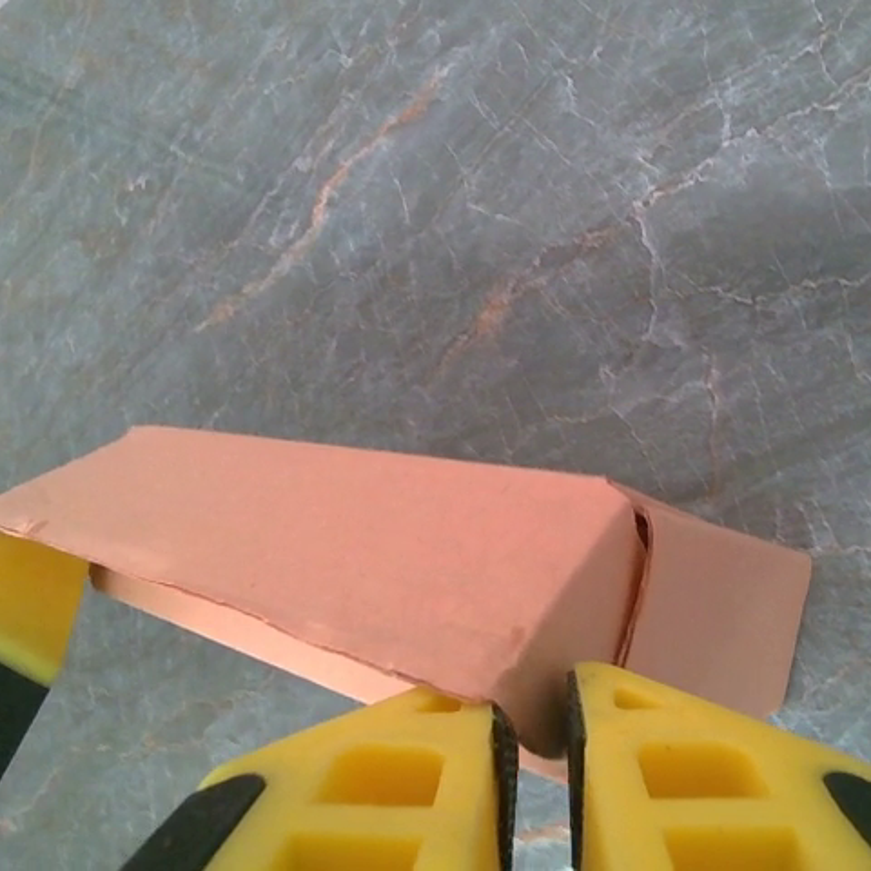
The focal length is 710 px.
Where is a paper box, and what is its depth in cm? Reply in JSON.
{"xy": [374, 572], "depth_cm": 10.4}
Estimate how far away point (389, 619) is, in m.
0.095
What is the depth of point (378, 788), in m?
0.071
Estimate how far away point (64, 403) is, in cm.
42.3
